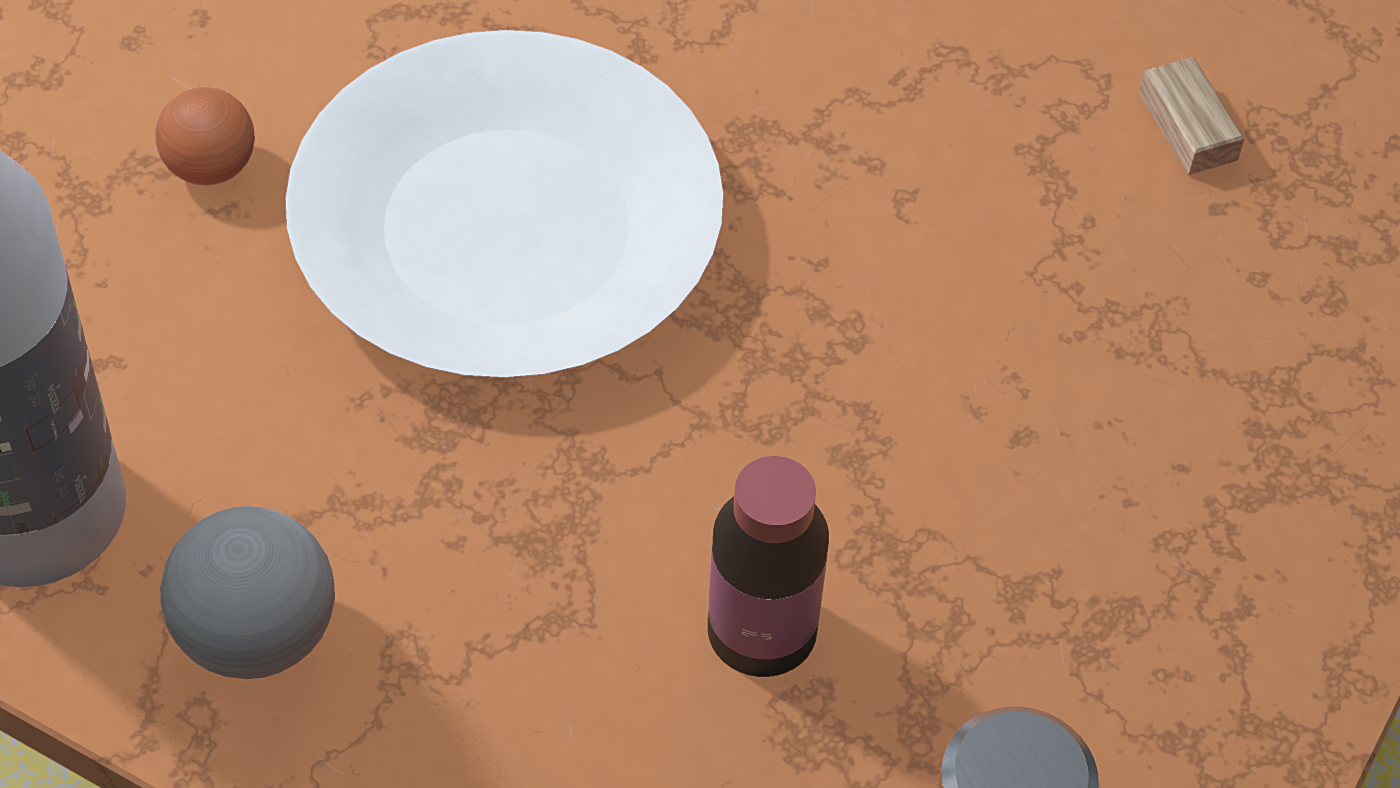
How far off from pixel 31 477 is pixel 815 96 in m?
0.41

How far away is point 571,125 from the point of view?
1.25m

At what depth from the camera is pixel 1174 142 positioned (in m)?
1.26

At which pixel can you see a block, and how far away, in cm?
[1191,115], 125.1 cm

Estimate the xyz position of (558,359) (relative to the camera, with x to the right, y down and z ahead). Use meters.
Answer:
(-0.059, -0.014, 1.163)

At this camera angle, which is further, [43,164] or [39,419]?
[43,164]

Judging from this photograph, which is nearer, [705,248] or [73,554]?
[73,554]

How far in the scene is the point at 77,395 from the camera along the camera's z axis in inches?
41.44

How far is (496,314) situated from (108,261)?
6.73 inches

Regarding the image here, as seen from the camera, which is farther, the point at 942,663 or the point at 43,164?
the point at 43,164

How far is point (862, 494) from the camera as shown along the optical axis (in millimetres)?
1157

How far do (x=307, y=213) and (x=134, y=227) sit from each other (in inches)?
3.17

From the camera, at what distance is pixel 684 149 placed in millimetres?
1230

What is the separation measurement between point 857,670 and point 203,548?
260mm

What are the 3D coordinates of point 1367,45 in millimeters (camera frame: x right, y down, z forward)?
(309, -161, 1300)

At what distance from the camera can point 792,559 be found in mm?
1044

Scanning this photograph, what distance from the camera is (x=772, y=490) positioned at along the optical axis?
3.391 ft

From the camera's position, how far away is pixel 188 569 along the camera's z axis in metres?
1.06
